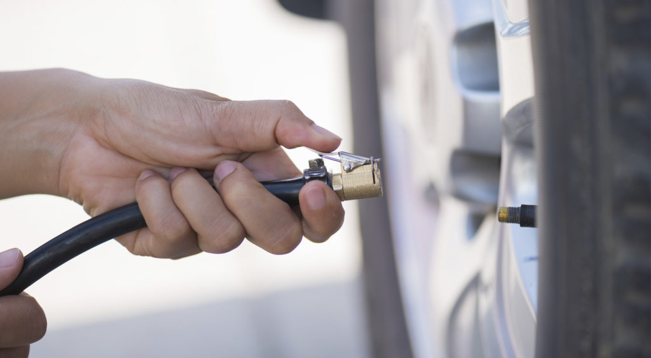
Input: Longest side of the chrome trigger clip at (x=348, y=159) — how long? A rough figure will do. Say it as you would aloud.
Output: three centimetres
Input: Longest side of the brass fitting at (x=355, y=176) — how long? A rough figure will do. Say it as you would aloud.
Output: four centimetres
Input: From the camera, how far is the chrome trigger clip at (x=348, y=159)? A rough figure will do. Say it as you would aloud.
Output: forty-one centimetres
Input: From this vantage point, how far off is the tire valve stem at (x=518, y=215)? A rough figure will do. Say it as you would aloud.
Output: thirty-nine centimetres
Input: Depth reading at the brass fitting at (x=355, y=176)? A rough figure will do. Say it as you would aloud.
Output: forty-one centimetres
